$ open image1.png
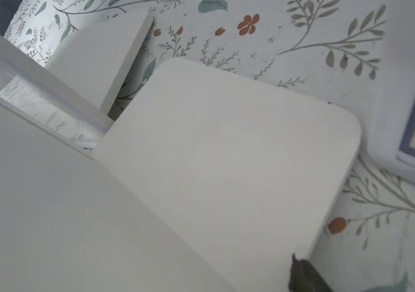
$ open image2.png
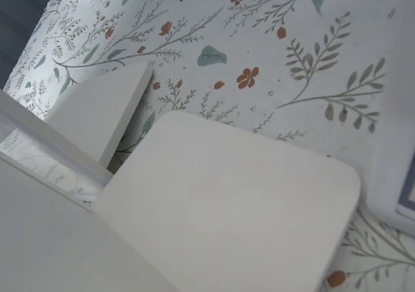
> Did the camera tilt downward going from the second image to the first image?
yes
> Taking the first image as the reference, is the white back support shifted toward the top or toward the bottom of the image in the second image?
toward the bottom
